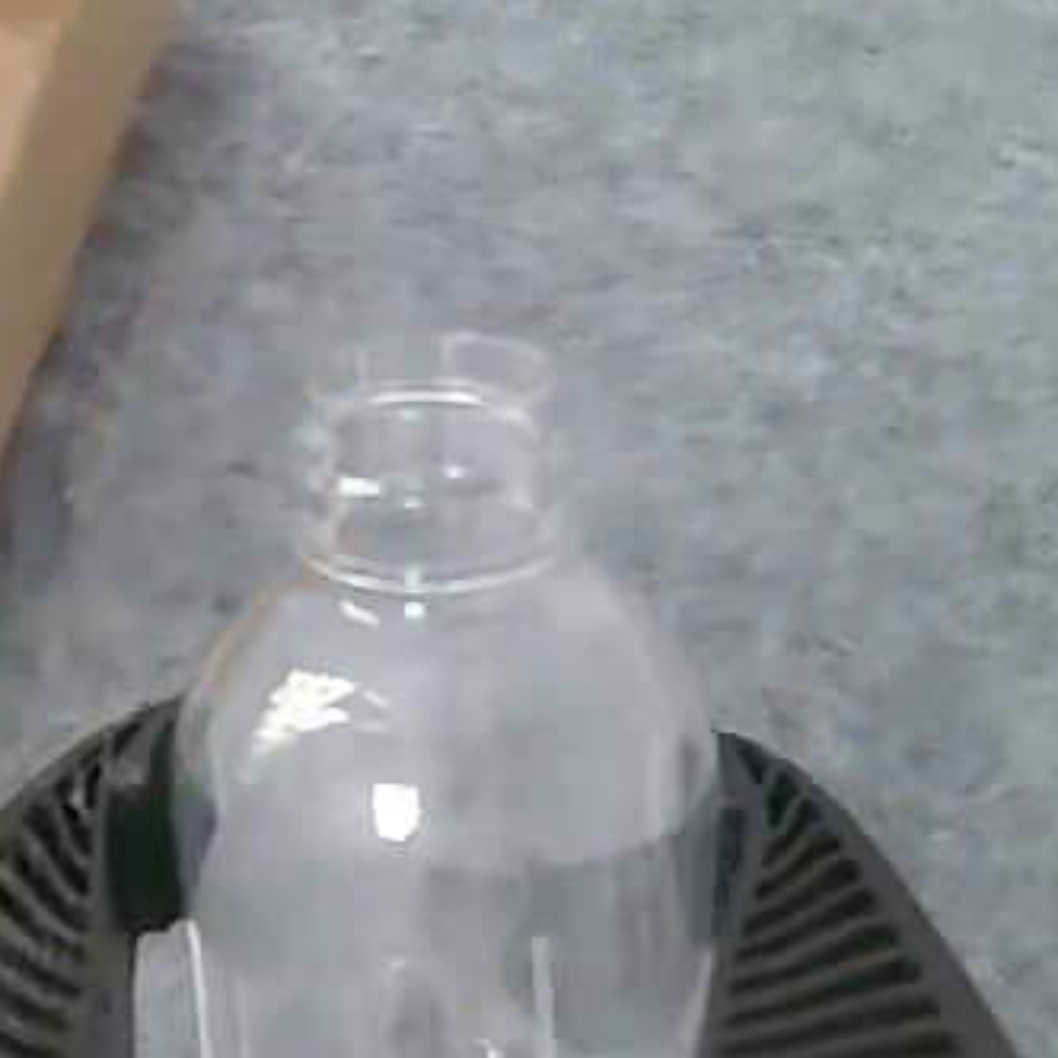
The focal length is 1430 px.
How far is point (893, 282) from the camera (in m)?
0.294
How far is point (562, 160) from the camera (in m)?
0.301
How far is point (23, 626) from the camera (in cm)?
24.2
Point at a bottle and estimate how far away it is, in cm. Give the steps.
Position in the image: (450, 753)
Edge pixels: (176, 814), (715, 814)
Apparent size = 715 - 176 = 539 px
Actual size ≈ 4.6 cm
Depth = focal length × actual size / apparent size = 1430 × 4.6 / 539 = 12.2 cm
